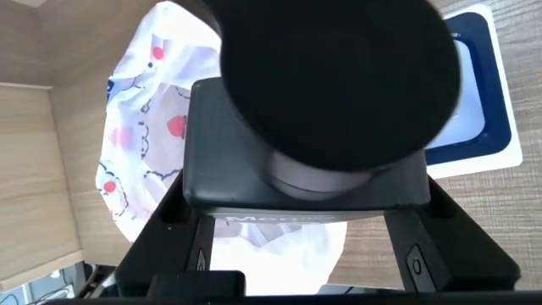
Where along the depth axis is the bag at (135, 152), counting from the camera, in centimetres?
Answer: The camera is 31.6 cm from the bag at (135, 152).
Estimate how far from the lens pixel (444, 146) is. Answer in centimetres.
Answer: It's about 18.1 cm away.
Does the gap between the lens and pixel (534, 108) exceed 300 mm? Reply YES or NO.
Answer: NO
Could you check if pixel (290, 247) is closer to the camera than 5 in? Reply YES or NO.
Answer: NO
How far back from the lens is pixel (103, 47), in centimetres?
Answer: Pixel (103, 47) sits about 43.1 cm away.
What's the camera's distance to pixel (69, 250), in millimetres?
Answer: Looks like 503 mm.
